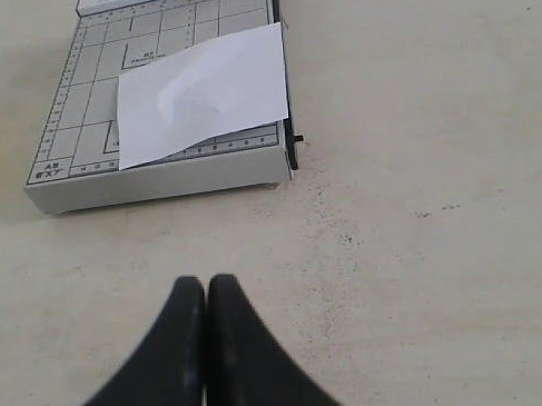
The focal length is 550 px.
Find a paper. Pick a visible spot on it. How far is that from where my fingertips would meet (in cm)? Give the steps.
Where the fingertips would meet: at (205, 313), depth ≈ 12.0 cm
Paper: at (222, 86), depth ≈ 37.4 cm
Forward = object depth - fingertip depth = 37.4 - 12.0 = 25.4 cm
Right of the fingertips ≈ 1.0 cm
Down from the fingertips ≈ -8.7 cm
Straight-line distance = sqrt(forward^2 + right^2 + down^2) = sqrt(25.4^2 + 1.0^2 + (-8.7)^2) = 26.9 cm
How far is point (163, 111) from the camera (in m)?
0.377
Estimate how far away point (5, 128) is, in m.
0.486
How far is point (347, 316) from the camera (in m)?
0.291
